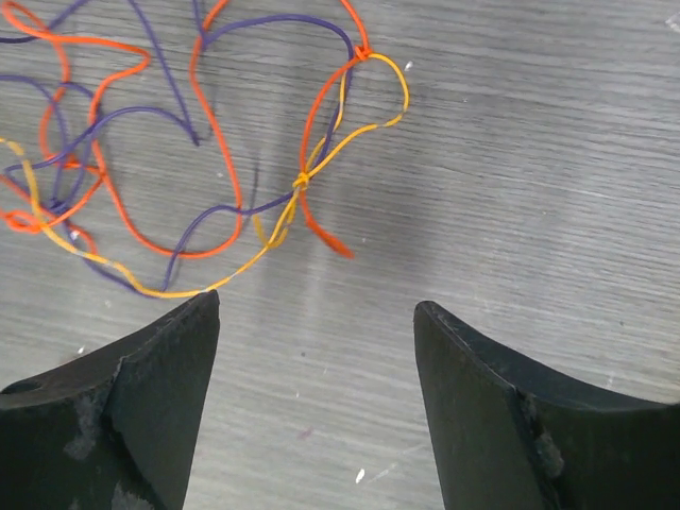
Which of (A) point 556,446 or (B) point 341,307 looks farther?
(B) point 341,307

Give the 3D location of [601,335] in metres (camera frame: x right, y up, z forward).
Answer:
(0.113, -0.035, 0.201)

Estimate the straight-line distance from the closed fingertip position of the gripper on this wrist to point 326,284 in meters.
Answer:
0.061

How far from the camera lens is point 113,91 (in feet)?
0.656

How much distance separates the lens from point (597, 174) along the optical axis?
18.6 cm

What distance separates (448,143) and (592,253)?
7.5 centimetres

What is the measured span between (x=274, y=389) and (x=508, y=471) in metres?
0.166

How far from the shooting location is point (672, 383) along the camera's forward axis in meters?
0.203

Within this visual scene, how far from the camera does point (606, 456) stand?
0.173 ft

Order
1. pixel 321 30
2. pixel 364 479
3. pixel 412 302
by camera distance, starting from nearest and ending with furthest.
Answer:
pixel 321 30 < pixel 412 302 < pixel 364 479

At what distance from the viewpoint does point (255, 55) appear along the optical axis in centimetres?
19.0

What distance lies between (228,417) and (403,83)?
0.180m

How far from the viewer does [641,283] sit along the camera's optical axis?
19.4 centimetres

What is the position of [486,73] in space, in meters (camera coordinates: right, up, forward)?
(0.057, 0.071, 0.181)

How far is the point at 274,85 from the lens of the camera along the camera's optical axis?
0.192 meters

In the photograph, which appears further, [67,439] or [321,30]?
[321,30]

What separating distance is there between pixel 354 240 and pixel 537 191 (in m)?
0.078

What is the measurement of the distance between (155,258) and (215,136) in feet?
0.216

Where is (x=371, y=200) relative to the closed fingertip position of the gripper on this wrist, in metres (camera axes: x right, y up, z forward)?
(0.022, 0.041, 0.049)

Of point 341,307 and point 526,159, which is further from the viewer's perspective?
point 341,307

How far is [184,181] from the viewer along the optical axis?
20.6 centimetres

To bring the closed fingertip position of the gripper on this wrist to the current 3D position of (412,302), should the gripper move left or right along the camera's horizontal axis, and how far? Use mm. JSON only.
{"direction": "right", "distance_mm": 41}

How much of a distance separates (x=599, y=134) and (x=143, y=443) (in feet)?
0.618

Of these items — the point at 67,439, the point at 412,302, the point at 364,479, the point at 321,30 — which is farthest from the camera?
the point at 364,479

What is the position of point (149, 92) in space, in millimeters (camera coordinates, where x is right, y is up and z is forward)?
(-84, 71, 198)

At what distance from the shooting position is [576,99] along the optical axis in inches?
7.08

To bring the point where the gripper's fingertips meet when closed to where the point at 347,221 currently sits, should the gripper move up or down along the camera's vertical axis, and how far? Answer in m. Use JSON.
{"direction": "up", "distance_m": 0.032}
